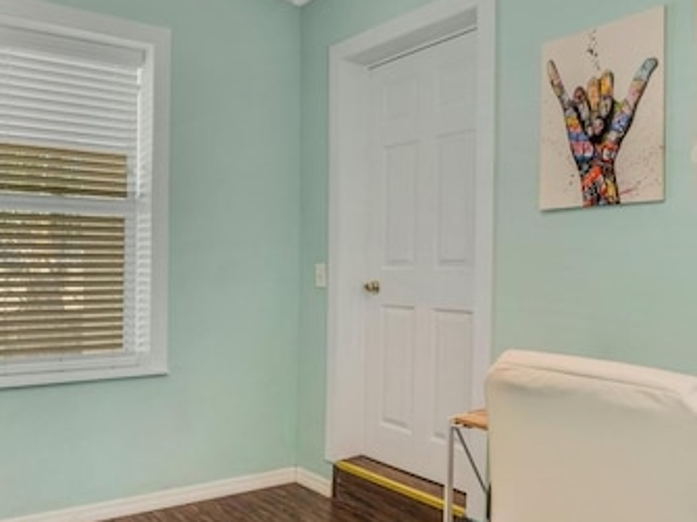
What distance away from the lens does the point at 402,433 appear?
3.25 meters

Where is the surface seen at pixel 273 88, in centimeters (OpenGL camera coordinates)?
(-42, 93, -352)

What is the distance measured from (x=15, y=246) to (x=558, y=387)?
87.2 inches

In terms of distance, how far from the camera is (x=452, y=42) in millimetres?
3058

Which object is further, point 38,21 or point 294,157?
point 294,157

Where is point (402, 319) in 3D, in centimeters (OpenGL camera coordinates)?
(25, -29, -327)

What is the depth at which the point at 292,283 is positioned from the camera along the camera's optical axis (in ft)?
11.8

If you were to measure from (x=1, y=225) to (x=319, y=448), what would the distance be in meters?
1.96

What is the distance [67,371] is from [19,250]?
59cm

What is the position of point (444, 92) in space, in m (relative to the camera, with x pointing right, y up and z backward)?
(0.41, 0.76, -3.08)

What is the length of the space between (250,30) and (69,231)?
57.5 inches

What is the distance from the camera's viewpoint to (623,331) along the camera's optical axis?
231 cm

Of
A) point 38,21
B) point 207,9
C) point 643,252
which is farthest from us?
point 207,9

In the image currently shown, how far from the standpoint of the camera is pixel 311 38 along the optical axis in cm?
358

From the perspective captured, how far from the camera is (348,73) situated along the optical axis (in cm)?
341

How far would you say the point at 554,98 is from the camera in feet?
8.17

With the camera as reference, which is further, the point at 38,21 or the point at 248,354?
the point at 248,354

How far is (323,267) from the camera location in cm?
342

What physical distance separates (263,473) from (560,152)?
217cm

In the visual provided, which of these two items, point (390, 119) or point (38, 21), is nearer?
point (38, 21)

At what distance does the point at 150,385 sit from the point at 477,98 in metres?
1.95

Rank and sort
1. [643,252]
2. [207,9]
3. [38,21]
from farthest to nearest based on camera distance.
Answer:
[207,9]
[38,21]
[643,252]

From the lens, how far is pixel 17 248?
2637 millimetres
